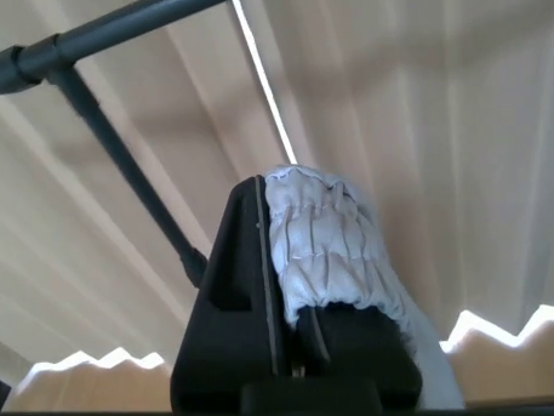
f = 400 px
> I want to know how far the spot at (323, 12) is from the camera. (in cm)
Maybe 54.7 cm.
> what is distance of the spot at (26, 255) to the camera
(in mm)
It's 938 mm away.
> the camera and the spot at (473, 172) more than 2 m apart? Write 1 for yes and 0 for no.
0
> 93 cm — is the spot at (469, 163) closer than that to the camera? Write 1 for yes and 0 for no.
1
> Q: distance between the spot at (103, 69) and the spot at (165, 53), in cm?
Estimated: 9.6 cm.
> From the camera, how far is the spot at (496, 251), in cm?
85.6 cm or so.
